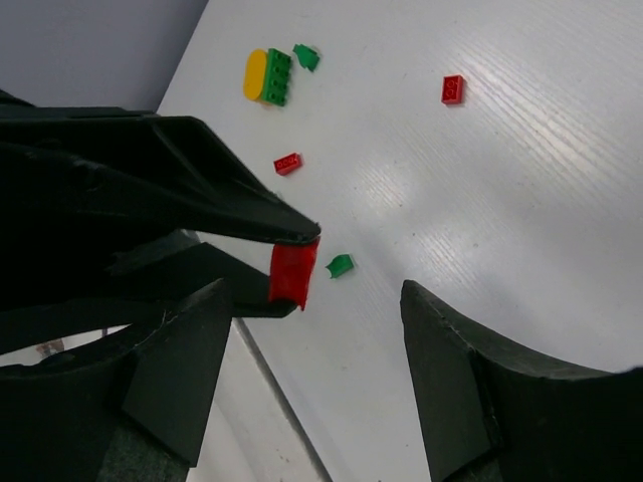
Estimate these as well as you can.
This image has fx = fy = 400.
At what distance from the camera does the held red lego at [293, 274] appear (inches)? Depth: 6.1in.
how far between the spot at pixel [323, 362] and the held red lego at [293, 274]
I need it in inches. Just about 13.8in.
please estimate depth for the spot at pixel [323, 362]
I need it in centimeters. Around 48.0cm.
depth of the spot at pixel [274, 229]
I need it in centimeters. It's about 14.4cm away.
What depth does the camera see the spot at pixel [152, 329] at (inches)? Somewhere near 3.7in.
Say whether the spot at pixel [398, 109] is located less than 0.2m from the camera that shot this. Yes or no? no
